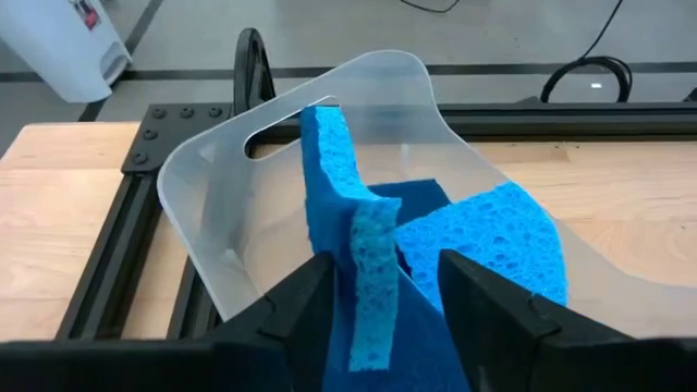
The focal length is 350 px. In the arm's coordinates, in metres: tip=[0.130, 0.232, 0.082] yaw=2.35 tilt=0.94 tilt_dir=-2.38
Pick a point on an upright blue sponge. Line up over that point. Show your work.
Upright blue sponge: at (365, 261)
Where the gripper would land: (384, 261)
Error right in the picture ≈ -0.006 m
Error up in the picture ≈ -0.004 m
Picture right, in the arm's axes = (cos(yaw), sin(yaw)) = (cos(2.35), sin(2.35)) = (-0.703, 0.711)
Picture up, in the arm's axes = (-sin(yaw), cos(yaw)) = (-0.711, -0.703)
Move = error right · picture right + error up · picture up = -0.006 · (-0.703, 0.711) + (-0.004) · (-0.711, -0.703) = (0.007, -0.001) m
Goal = tip + move = (0.130, 0.232) + (0.007, -0.001) = (0.137, 0.231) m
Length of the move = √(0.007² + (-0.001)²) = 0.007 m
Already lined up (within 0.02 m)? 0.007 < 0.02, so yes
